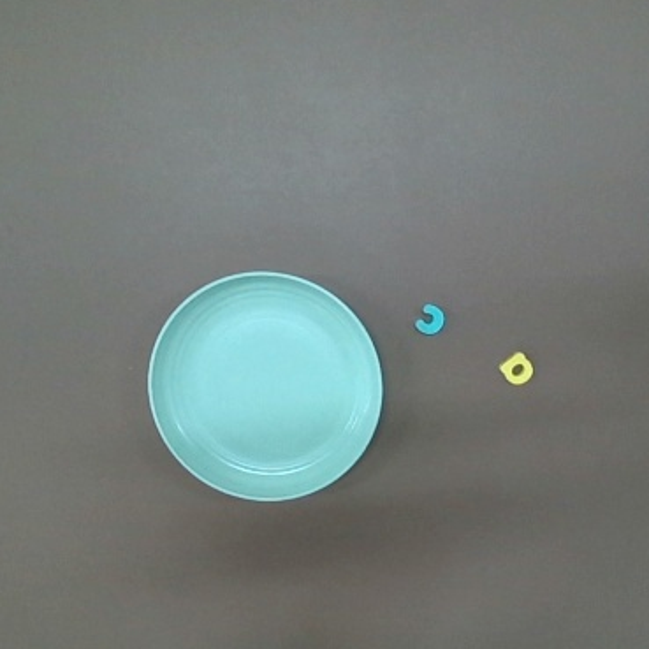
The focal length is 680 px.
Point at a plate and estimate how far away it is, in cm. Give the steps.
Pixel: (264, 364)
Edge pixels: (148, 386), (382, 386)
Size in pixels = 382 - 148 = 234 px
Actual size ~ 19.7 cm
Distance from the camera = focal length * actual size / size in pixels = 680 * 19.7 / 234 = 57.2 cm
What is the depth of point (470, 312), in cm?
58.9
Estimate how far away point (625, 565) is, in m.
0.647
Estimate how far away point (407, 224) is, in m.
0.571
